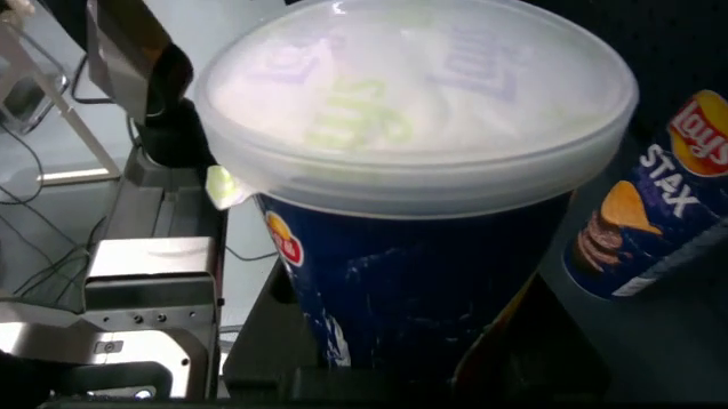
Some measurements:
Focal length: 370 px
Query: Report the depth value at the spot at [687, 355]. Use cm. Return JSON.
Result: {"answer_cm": 28.0}
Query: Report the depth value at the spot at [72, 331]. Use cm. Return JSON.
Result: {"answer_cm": 37.3}
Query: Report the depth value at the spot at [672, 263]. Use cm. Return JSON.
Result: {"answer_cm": 25.3}
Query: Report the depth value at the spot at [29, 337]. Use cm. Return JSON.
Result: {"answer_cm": 34.1}
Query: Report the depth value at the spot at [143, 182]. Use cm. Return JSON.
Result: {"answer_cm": 49.1}
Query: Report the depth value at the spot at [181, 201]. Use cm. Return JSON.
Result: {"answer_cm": 48.0}
